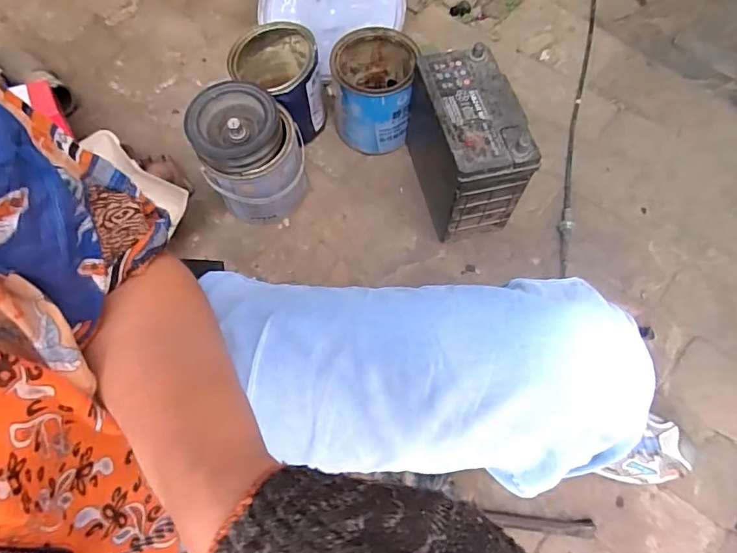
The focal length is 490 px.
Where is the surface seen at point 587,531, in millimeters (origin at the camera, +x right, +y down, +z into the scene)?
(297, 345, 667)

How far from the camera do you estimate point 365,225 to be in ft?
2.875

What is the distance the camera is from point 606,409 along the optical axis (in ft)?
0.999

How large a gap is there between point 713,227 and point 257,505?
3.155ft

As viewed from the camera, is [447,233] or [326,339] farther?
[447,233]

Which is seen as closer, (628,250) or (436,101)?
(436,101)

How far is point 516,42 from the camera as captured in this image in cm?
103.2

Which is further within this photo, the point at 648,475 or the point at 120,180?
the point at 648,475

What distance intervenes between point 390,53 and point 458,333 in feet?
2.448

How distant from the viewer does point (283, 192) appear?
2.580ft

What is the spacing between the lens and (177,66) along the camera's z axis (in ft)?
3.530

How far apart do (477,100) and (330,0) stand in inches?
18.65

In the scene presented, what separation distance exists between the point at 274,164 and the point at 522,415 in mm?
589

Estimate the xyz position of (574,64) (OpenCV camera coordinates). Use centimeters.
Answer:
(42.2, -43.5, 100.7)

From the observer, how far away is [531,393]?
0.291 metres

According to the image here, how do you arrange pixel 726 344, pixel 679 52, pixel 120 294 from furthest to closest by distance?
pixel 679 52 → pixel 726 344 → pixel 120 294

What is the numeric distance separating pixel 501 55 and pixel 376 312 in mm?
875

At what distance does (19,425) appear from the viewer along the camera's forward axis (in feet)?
0.723

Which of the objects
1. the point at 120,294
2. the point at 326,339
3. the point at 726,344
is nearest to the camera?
the point at 120,294

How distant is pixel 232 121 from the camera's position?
29.64 inches

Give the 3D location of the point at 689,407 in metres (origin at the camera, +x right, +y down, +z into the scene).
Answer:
(0.488, 0.199, 0.748)

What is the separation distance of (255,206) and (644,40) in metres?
0.872

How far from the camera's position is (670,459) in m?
0.660
